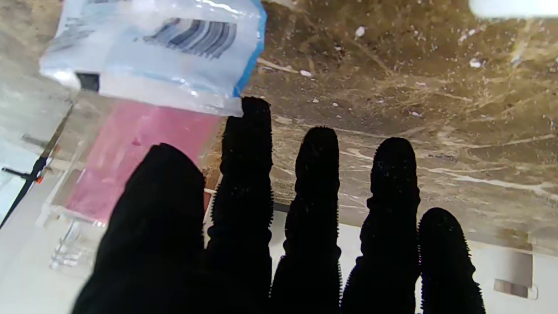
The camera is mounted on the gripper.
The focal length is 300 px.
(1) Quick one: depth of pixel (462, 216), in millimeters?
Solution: I'd say 319 millimeters.
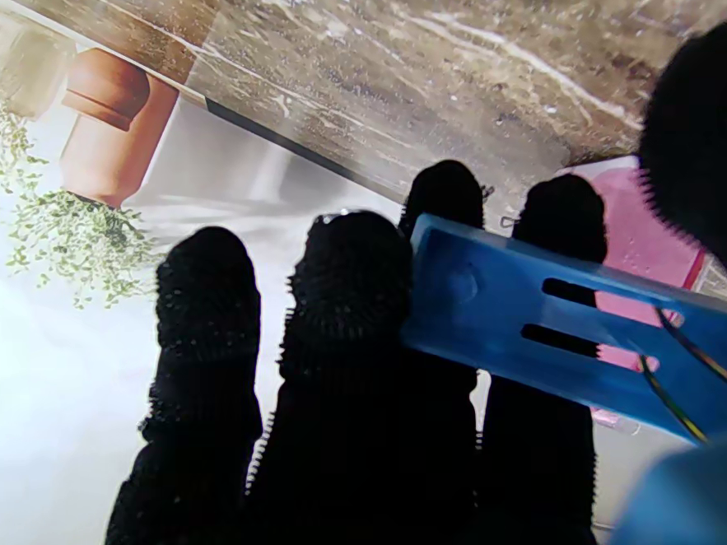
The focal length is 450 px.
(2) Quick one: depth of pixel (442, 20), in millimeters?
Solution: I'd say 146 millimeters.
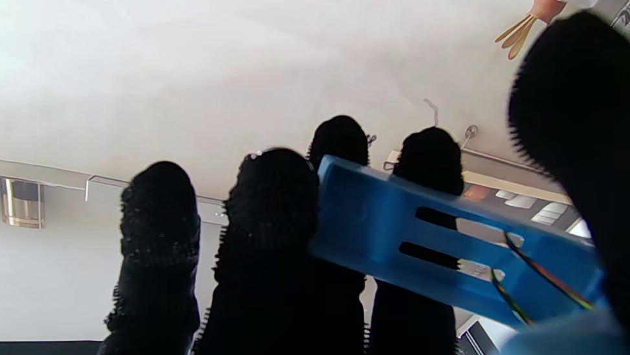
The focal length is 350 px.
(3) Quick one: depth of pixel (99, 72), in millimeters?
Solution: I'd say 560 millimeters.
